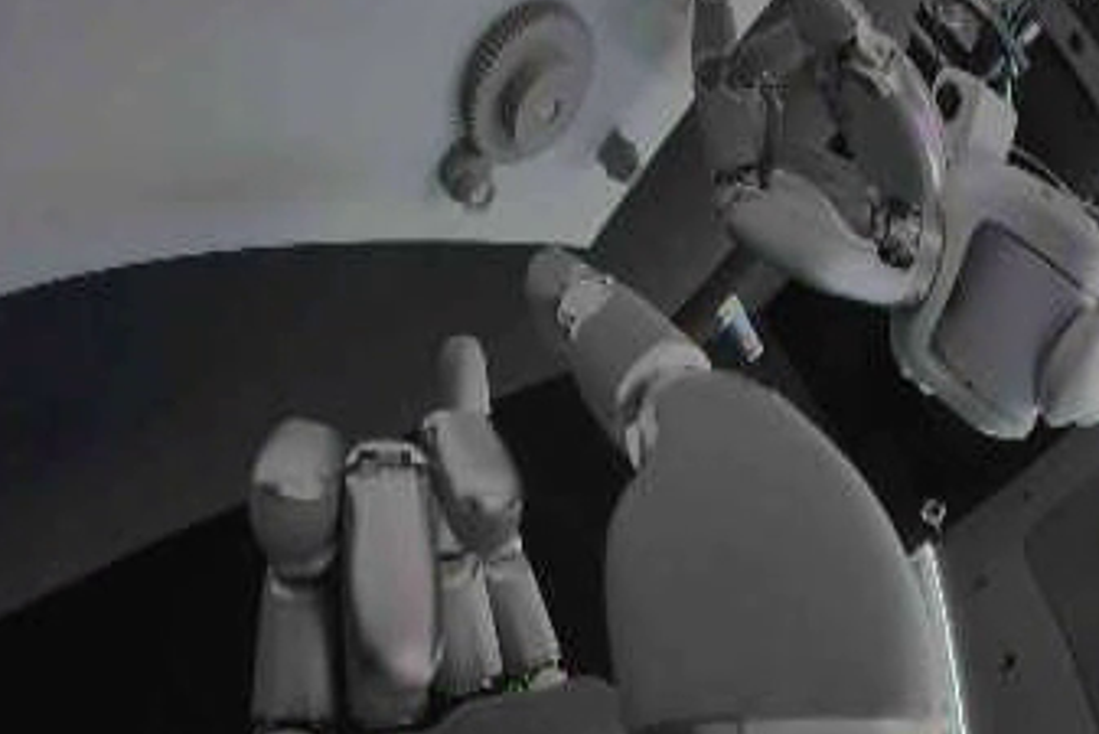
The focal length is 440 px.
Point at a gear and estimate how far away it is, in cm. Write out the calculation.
Position in the image: (526, 76)
Endpoints: (488, 153), (563, 4)
Apparent span = √((563 - 488)² + (153 - 4)²) = 167 px
True span ≈ 5.6 cm
Depth = focal length × true span / apparent span = 440 × 5.6 / 167 = 14.8 cm
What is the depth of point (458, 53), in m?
0.132
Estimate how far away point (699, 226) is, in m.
0.482
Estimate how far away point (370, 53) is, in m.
0.110
